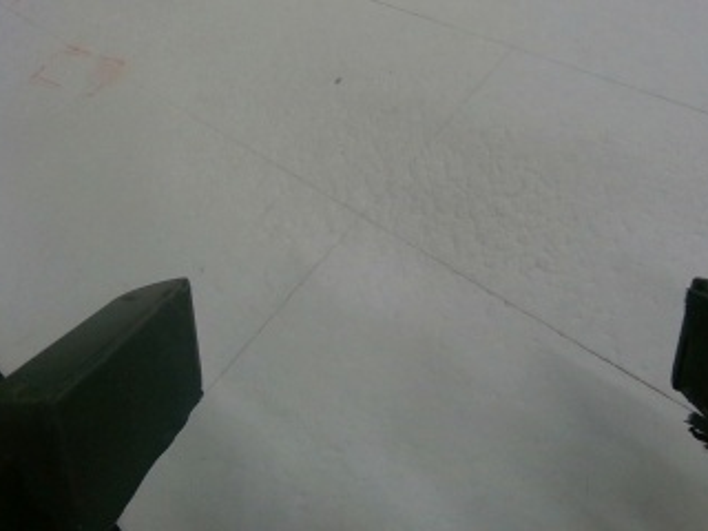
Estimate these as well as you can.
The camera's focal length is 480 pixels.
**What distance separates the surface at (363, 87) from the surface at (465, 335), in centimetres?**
11.1cm

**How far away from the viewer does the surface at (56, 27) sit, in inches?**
10.3in

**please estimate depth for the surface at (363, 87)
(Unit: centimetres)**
19.4cm

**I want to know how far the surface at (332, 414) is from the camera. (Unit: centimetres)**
13.6cm

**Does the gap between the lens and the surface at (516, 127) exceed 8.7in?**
nope

